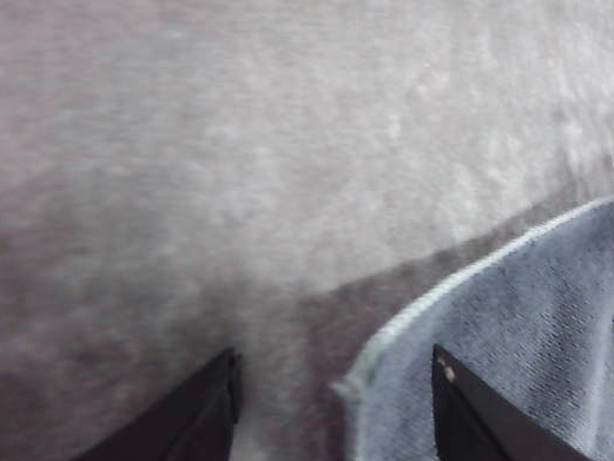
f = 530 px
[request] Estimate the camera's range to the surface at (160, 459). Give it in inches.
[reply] 3.2in, roughly.
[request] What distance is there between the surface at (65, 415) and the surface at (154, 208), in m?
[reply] They're about 0.046m apart.
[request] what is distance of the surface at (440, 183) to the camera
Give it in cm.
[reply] Roughly 19.1cm.
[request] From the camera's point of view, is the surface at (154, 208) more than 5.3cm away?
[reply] Yes.
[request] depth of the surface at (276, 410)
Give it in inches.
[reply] Close to 5.4in.
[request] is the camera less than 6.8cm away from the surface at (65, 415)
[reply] No.
